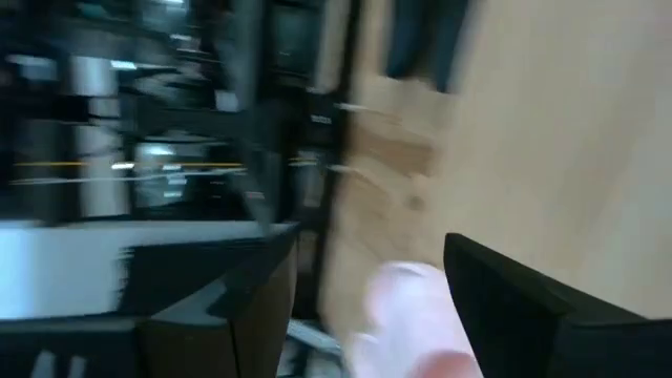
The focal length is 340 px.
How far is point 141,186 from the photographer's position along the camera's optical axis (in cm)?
320.8

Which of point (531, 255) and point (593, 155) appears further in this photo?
point (531, 255)

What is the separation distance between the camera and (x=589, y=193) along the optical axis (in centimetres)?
18.2

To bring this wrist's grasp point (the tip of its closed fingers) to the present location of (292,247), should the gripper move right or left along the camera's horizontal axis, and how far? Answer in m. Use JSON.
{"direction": "left", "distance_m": 0.024}

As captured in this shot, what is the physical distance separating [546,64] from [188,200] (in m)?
3.531

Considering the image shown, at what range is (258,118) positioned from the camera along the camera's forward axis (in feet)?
1.868

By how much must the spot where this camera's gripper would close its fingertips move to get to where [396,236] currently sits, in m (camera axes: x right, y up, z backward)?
(0.060, -0.043, -0.339)

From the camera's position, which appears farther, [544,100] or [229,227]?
[229,227]

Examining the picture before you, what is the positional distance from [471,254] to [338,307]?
0.572 metres

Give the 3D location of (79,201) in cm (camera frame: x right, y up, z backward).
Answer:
(-237.9, -10.1, -305.5)

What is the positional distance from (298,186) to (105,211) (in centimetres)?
305.2

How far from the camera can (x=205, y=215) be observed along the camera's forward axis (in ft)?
11.135

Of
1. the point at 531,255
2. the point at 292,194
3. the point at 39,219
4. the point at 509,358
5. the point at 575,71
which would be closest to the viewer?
the point at 509,358

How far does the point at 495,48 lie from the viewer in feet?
0.812

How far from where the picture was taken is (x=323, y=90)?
2.133 feet

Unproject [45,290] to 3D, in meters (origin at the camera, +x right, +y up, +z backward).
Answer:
(-2.619, -0.886, -2.983)

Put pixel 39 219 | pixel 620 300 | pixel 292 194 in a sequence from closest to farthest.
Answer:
pixel 620 300
pixel 292 194
pixel 39 219

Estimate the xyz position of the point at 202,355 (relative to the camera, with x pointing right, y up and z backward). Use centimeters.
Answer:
(-2.0, -2.4, -4.9)

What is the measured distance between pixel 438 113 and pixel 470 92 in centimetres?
10.7

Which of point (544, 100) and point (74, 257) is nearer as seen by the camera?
point (544, 100)

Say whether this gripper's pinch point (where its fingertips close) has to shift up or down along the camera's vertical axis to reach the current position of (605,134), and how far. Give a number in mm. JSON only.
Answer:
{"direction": "up", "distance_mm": 47}

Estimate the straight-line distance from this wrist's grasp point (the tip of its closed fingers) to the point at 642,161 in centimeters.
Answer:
14.6

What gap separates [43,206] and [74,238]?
1.212 feet

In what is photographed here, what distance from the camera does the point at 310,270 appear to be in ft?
2.395

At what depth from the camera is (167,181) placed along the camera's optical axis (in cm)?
327.8

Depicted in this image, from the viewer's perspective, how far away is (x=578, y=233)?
18.7 cm

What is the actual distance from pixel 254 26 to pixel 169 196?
2886 millimetres
